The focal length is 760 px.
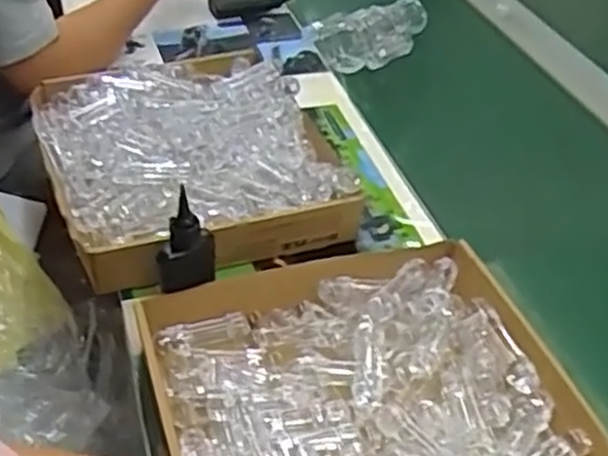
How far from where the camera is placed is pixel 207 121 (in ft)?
2.67

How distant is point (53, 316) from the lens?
86.8 cm

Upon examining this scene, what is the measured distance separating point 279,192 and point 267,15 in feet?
1.73

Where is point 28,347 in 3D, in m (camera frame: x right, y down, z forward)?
(-0.307, 0.133, 0.822)

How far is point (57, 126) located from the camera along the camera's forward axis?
783 millimetres

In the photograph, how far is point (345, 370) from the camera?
23.88 inches

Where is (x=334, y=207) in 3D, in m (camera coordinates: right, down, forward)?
(0.029, -0.019, 0.744)

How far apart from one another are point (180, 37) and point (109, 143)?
14.58 inches

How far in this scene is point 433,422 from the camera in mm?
580

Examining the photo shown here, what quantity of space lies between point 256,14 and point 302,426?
2.562 ft

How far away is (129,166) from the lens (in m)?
0.76

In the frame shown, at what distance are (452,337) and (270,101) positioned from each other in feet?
1.11

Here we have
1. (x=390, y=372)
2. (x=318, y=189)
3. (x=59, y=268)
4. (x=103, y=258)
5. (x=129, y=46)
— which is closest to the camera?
(x=390, y=372)

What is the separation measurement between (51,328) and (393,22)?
0.64m

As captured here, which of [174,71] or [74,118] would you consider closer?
[74,118]

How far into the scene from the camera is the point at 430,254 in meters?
0.70

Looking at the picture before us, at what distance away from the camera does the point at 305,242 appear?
75.4 cm

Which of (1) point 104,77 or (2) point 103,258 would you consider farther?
(1) point 104,77

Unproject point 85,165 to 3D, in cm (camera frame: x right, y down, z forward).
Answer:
(-22.8, -6.5, 78.3)

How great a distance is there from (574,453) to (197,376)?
28.1 centimetres

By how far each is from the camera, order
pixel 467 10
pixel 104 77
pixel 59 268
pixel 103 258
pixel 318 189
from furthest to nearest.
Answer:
pixel 467 10 → pixel 59 268 → pixel 104 77 → pixel 318 189 → pixel 103 258

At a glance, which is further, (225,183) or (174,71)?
(174,71)

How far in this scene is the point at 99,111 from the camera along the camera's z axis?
809 millimetres
